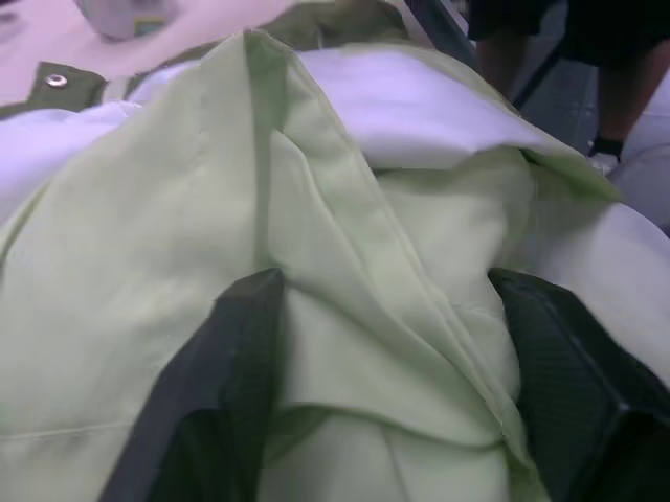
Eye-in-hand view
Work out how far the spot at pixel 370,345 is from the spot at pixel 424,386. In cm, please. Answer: About 1.4 centimetres.
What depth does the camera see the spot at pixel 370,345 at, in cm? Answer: About 9.0 centimetres.
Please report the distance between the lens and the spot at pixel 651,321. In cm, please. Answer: About 9.4 centimetres.
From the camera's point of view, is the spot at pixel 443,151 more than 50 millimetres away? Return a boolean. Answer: True
